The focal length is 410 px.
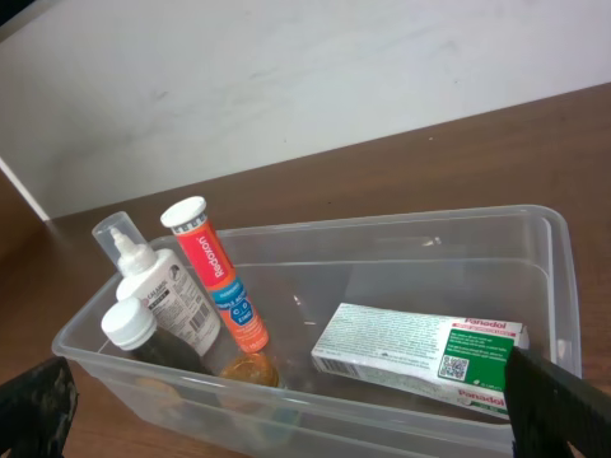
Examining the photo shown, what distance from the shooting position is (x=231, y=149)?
71.9cm

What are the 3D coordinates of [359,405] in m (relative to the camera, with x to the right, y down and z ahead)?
(0.021, 0.070, 0.166)

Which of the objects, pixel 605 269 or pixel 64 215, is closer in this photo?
pixel 605 269

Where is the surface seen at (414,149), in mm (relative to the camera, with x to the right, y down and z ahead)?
(142, -105, 558)

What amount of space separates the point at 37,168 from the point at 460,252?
966mm

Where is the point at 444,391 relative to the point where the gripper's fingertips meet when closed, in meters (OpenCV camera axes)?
(0.085, 0.056, 0.142)

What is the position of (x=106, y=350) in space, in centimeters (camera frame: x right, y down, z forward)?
(-14.6, 8.9, 29.1)

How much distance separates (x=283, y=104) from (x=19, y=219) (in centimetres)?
75.6

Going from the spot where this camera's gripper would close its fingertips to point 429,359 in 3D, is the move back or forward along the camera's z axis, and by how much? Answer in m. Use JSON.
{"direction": "forward", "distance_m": 0.153}

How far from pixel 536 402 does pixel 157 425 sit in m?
0.311

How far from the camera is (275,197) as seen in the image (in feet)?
1.945

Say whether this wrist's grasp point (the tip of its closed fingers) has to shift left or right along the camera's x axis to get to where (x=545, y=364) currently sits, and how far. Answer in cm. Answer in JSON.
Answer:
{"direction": "right", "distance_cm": 5.7}

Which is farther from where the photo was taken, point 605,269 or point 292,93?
point 292,93

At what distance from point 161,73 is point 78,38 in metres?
0.166

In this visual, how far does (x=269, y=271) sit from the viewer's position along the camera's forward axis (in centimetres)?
34.4

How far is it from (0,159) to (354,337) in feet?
3.350

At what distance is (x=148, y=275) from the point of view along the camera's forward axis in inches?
12.59

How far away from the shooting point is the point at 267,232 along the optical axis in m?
0.316

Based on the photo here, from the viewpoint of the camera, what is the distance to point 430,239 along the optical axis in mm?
266

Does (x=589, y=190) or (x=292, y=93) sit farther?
(x=292, y=93)

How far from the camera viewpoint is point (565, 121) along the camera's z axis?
1.573 ft

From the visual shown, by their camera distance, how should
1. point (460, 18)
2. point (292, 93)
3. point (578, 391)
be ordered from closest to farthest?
point (578, 391) < point (460, 18) < point (292, 93)

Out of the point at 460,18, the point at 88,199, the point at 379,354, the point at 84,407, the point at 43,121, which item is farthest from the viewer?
the point at 88,199

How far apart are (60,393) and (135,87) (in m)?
0.721

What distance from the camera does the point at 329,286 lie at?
33.2 centimetres

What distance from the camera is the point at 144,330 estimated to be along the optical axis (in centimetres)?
25.5

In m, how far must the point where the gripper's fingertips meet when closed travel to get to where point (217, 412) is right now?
0.162
